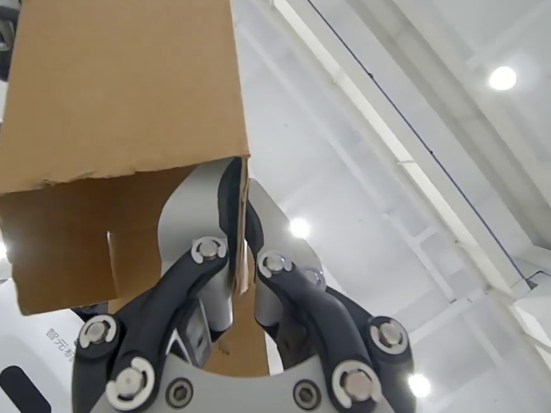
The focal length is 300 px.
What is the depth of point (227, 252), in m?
0.09
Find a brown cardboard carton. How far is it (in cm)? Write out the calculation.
Position in the image: (124, 93)
Endpoints: (4, 114), (239, 86)
Span in pixels = √((239 - 4)² + (114 - 86)²) = 237 px
Physical span ≈ 8.9 cm
Distance = focal length · physical span / span in pixels = 300 · 8.9 / 237 = 11.3 cm
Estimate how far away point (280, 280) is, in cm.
8.4
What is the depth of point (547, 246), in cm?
398.6
